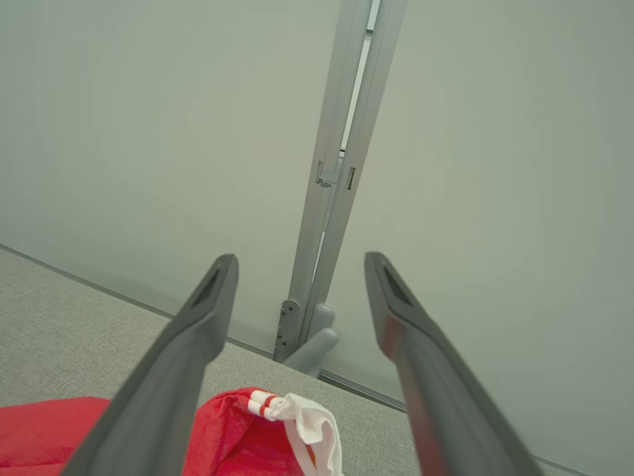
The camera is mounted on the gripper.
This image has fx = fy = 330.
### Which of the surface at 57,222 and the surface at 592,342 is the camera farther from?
the surface at 57,222

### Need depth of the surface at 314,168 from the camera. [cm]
46.2 centimetres

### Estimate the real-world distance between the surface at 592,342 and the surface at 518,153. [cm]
29.0 centimetres

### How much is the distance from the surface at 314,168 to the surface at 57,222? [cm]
56.8 centimetres

